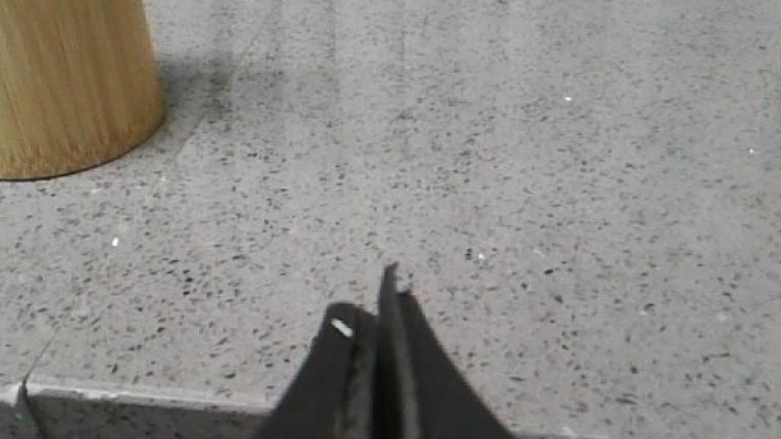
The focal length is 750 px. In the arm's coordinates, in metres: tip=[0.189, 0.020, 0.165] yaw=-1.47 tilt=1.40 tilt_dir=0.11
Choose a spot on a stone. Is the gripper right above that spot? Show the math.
Stone: at (38, 389)
Going straight down, the gripper lands: below the image
Gap right in the image ≈ -0.089 m
Gap up in the image ≈ 0.050 m
Image right, in the arm's axes = (cos(yaw), sin(yaw)) = (cos(-1.47), sin(-1.47)) = (0.101, -0.995)
Image up, in the arm's axes = (-sin(yaw), cos(yaw)) = (0.995, 0.101)
Move = gap right * image right + gap up * image up = -0.089 * (0.101, -0.995) + 0.050 * (0.995, 0.101) = (0.041, 0.094) m
Target = tip + move = (0.189, 0.020) + (0.041, 0.094) = (0.230, 0.114) m
Distance to move = sqrt(0.041^2 + 0.094^2) = 0.103 m
Lined up (within 0.02 m)? 0.103 >= 0.02, so no
